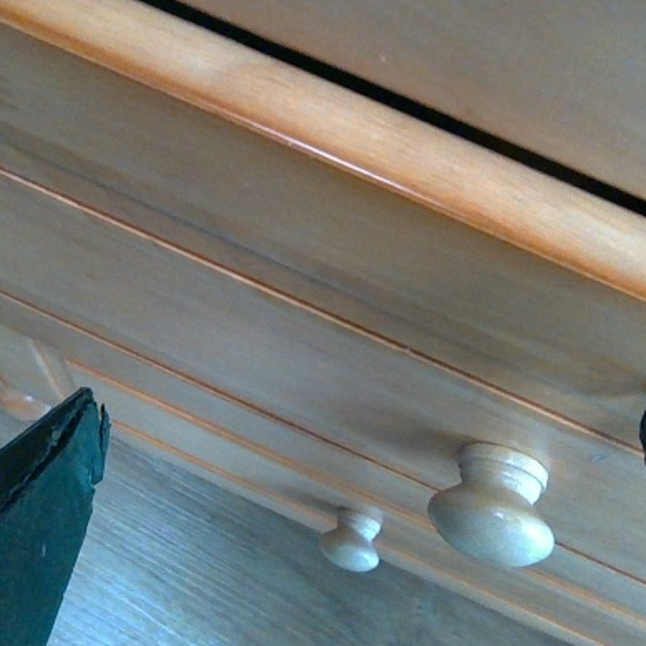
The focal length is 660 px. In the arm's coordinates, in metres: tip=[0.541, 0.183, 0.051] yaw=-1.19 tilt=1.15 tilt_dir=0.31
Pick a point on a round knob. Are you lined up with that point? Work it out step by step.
Round knob: at (490, 505)
Where the gripper would land, going straight down: (222, 642)
Error right in the image ≈ 0.031 m
Error up in the image ≈ -0.007 m (measured parallel to the ground, though from here the point appears above the landing spot)
Image right, in the arm's axes = (cos(yaw), sin(yaw)) = (cos(-1.19), sin(-1.19)) = (0.372, -0.928)
Image up, in the arm's axes = (-sin(yaw), cos(yaw)) = (0.928, 0.372)
Move = error right × image right + error up × image up = 0.031 × (0.372, -0.928) + (-0.007) × (0.928, 0.372) = (0.005, -0.031) m
Goal = tip + move = (0.541, 0.183) + (0.005, -0.031) = (0.546, 0.152) m
Length of the move = √(0.005² + (-0.031)²) = 0.031 m
Lined up (within 0.02 m)? 0.031 ≥ 0.02, so no
